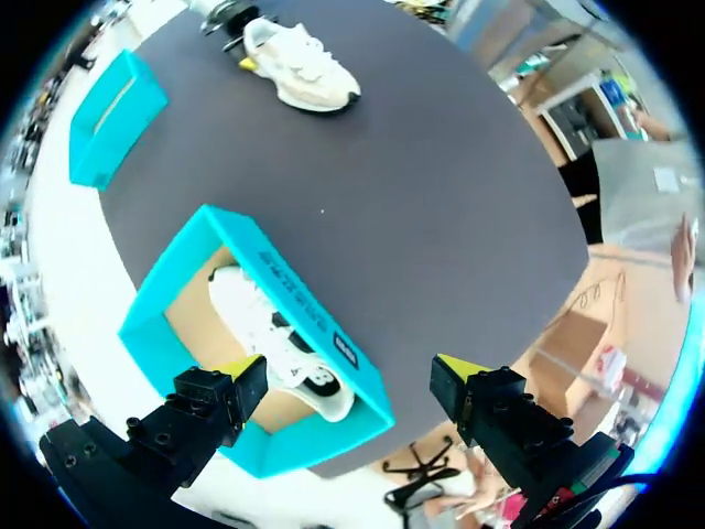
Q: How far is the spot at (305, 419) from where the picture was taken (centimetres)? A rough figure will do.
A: Looks like 40 cm.
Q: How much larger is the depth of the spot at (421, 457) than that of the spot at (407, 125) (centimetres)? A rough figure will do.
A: The spot at (421, 457) sits 95 cm further back.
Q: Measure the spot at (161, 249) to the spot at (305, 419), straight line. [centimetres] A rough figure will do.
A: The distance is about 45 cm.
